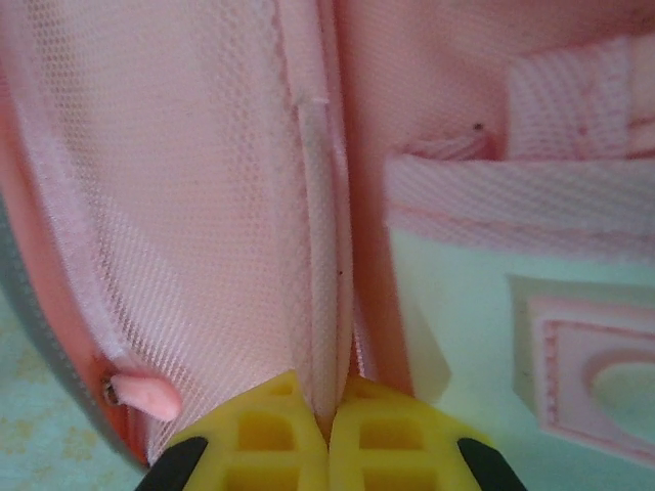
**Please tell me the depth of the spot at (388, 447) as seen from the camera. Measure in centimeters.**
7.0 centimeters

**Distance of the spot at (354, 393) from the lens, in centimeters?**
8.0 centimeters

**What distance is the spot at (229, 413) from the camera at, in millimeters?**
70 millimeters

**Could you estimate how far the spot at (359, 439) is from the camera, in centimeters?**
6.5 centimeters

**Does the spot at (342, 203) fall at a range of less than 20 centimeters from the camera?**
yes

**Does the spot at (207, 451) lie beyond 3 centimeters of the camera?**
yes

